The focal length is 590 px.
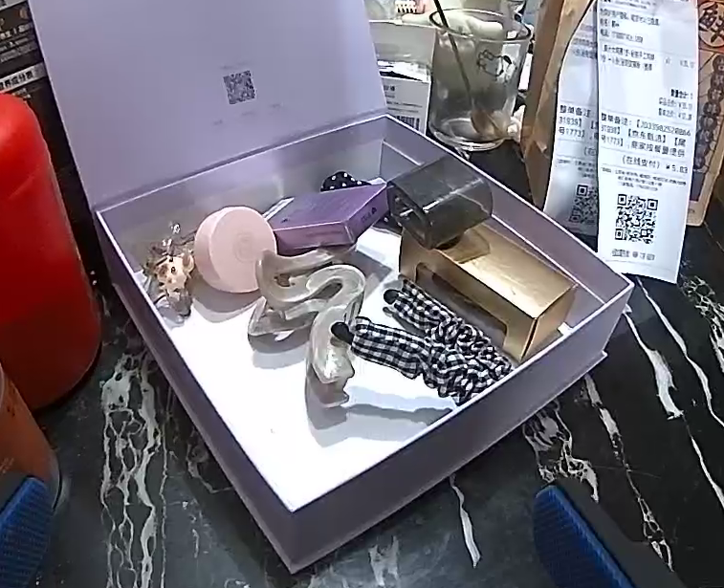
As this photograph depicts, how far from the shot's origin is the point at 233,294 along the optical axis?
34.9 centimetres

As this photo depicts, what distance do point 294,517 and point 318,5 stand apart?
320 millimetres

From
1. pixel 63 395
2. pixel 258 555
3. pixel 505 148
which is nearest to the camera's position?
pixel 258 555

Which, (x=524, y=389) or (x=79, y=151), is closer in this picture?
(x=524, y=389)

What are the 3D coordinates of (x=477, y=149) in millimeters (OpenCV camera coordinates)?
(103, -125, 497)

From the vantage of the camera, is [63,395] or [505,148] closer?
[63,395]

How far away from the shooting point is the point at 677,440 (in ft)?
0.966

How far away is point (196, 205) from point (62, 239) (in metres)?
0.115

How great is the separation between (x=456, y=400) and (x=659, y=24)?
0.293 meters

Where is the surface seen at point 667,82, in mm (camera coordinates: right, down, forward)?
(214, -144, 347)

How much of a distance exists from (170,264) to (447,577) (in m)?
0.220

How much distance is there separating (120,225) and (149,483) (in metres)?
0.156

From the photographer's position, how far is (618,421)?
30.2 centimetres

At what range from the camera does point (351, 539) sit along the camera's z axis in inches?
9.66

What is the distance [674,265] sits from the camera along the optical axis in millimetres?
371

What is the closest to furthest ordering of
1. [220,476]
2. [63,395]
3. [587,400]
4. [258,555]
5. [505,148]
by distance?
1. [258,555]
2. [220,476]
3. [63,395]
4. [587,400]
5. [505,148]

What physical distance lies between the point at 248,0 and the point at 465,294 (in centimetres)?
22.6

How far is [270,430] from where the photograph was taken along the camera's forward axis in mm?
282

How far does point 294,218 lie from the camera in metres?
0.350

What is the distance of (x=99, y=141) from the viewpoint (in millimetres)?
306

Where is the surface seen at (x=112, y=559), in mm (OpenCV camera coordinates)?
(-109, 120, 227)

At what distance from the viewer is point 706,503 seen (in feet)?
0.869
